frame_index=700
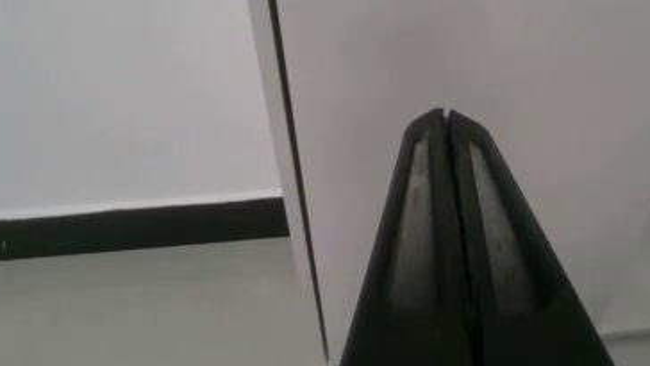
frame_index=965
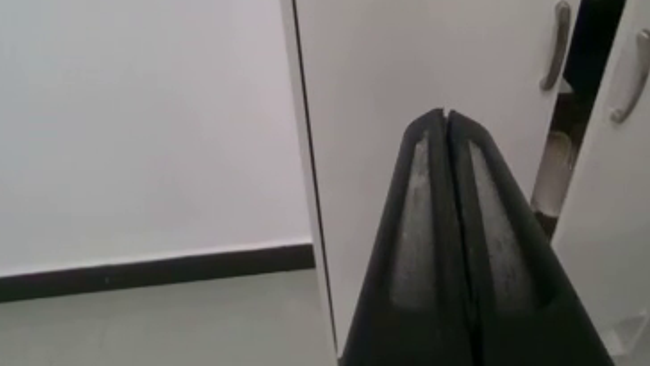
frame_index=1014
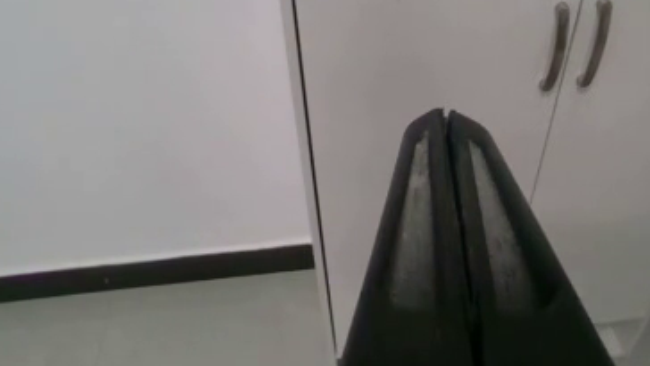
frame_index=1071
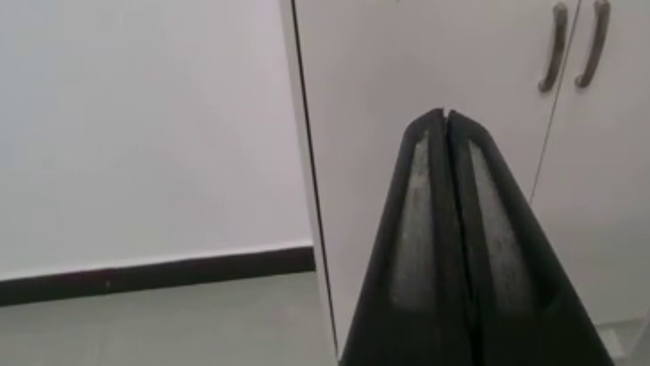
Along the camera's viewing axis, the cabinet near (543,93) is 53.8 cm out.
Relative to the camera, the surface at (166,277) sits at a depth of 112.9 cm.
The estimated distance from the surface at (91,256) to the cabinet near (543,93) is 85.2 cm.
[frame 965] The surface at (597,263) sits 71.3 cm from the camera.
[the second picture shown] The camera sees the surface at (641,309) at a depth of 87.1 cm.
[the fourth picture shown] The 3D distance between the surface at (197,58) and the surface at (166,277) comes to 48.0 cm.
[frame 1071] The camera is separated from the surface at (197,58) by 81.3 cm.
